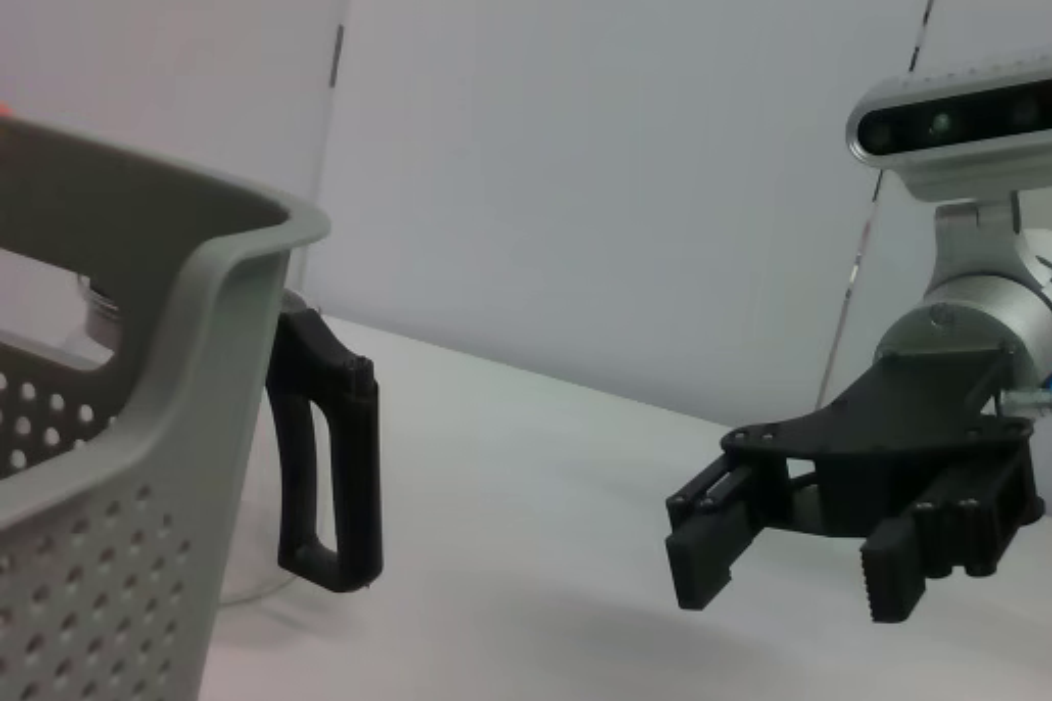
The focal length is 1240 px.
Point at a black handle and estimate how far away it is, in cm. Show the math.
Location: (311, 370)
Opposite edges: (317, 314), (334, 591)
Size in pixels = √((334 - 317)² + (591 - 314)²) = 278 px
Real size ≈ 10.8 cm
Distance = focal length × real size / size in pixels = 1240 × 10.8 / 278 = 48.2 cm
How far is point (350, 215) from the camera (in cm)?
91.7
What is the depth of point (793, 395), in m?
0.875
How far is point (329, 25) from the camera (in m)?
0.868
